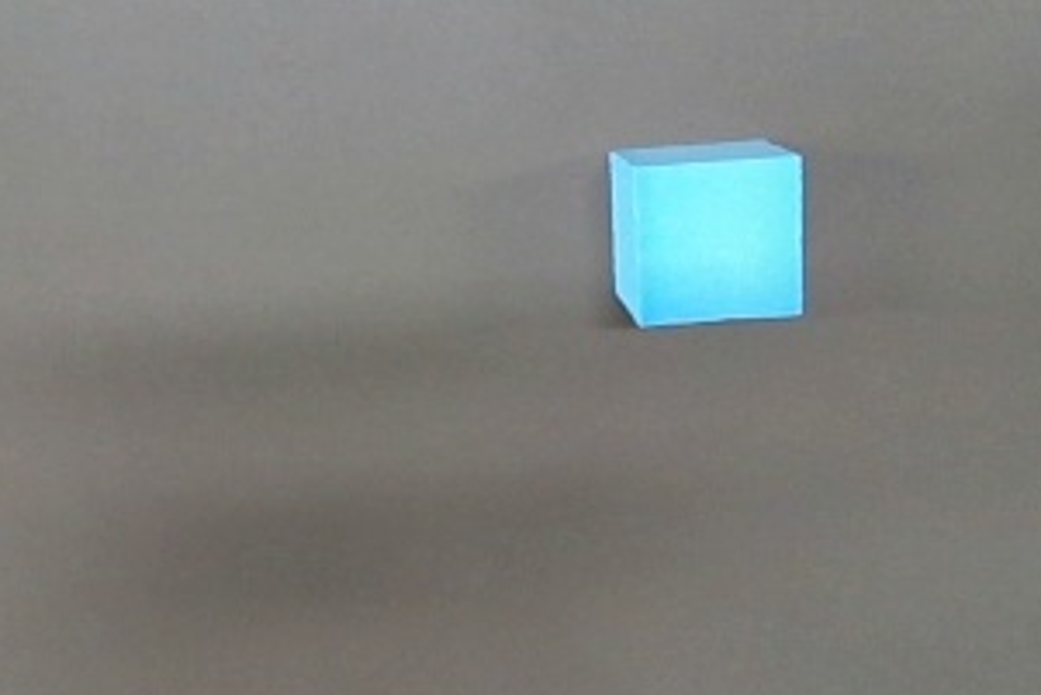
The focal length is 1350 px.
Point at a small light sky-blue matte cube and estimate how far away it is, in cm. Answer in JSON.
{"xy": [710, 219], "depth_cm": 49.8}
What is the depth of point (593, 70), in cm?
52.9
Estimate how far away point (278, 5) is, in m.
0.525
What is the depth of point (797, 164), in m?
0.493
